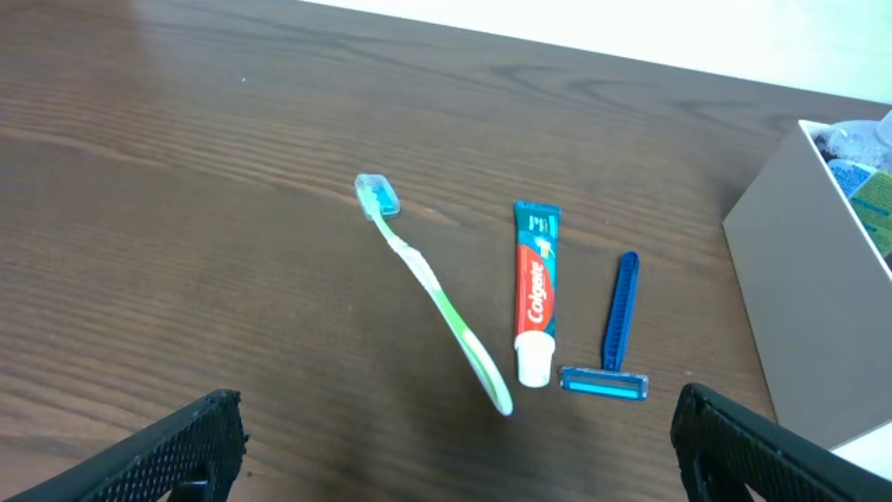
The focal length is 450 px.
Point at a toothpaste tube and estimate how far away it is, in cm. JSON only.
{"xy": [537, 215], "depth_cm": 32.4}
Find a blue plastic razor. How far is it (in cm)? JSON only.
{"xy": [605, 382], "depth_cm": 24.2}
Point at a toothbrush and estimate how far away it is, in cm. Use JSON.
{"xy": [377, 194], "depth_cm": 31.7}
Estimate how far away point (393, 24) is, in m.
0.55
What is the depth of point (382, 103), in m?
0.42
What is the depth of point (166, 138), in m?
0.36
